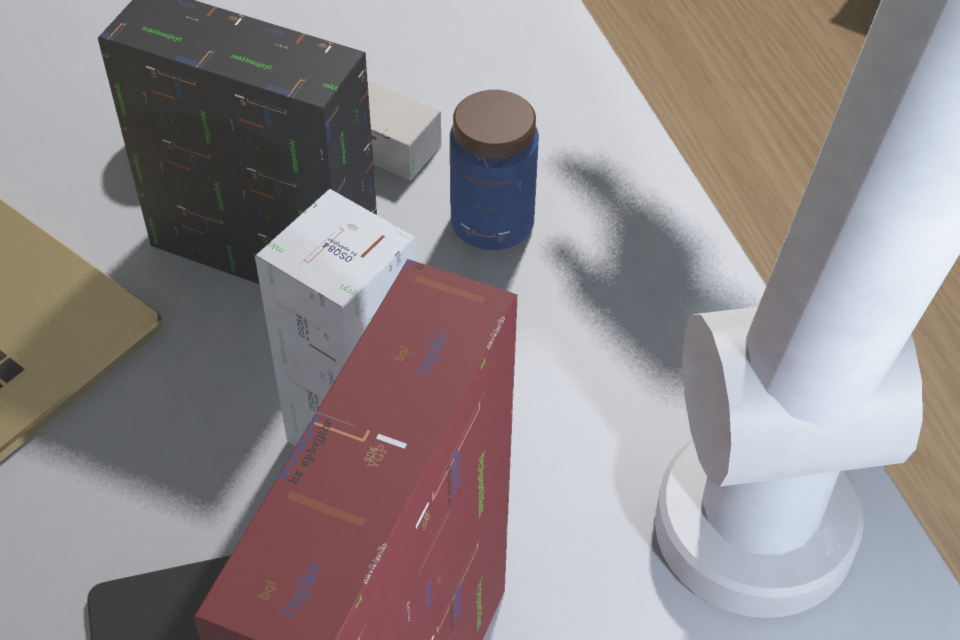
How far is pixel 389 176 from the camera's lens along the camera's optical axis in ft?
3.814

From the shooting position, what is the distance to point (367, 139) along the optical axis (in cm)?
100.0

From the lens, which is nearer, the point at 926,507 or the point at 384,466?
the point at 384,466

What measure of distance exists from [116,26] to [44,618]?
1.269ft

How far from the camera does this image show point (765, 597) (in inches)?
35.30

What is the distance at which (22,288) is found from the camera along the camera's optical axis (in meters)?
1.071

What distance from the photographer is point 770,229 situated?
201.9 centimetres

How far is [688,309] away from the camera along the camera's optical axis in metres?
1.079

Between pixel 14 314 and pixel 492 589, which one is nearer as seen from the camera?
pixel 492 589

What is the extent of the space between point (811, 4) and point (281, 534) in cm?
191.3

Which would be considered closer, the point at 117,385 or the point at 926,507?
the point at 117,385

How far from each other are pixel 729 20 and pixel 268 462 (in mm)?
1525

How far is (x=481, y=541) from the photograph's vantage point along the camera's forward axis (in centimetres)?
80.5

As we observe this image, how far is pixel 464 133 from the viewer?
103.0cm

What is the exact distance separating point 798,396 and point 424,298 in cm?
21.4

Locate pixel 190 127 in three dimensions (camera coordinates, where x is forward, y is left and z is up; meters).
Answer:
(0.982, 0.196, 0.130)

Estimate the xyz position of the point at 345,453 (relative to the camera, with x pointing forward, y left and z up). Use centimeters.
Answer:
(63.9, 5.9, -5.9)
